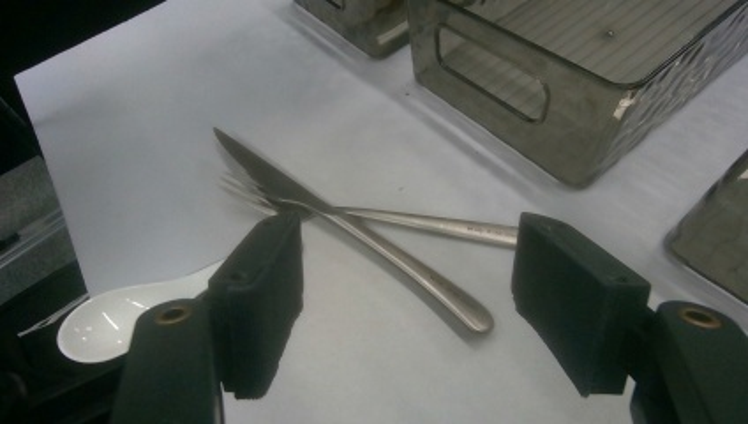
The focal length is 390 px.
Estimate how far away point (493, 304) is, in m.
0.20
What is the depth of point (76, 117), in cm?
34.6
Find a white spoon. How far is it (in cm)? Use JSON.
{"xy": [94, 334], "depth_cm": 20.5}
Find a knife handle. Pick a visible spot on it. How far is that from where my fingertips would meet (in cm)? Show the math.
Where the fingertips would meet: at (404, 234), depth ≈ 11.2 cm
Knife handle: at (450, 295), depth ≈ 19.6 cm
Forward = object depth − fingertip depth = 19.6 − 11.2 = 8.4 cm
Right of the fingertips ≈ 3.0 cm
Down from the fingertips ≈ 3.6 cm
Straight-line distance = √(forward² + right² + down²) = √(8.4² + 3.0² + 3.6²) = 9.6 cm
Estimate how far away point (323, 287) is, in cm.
21.7
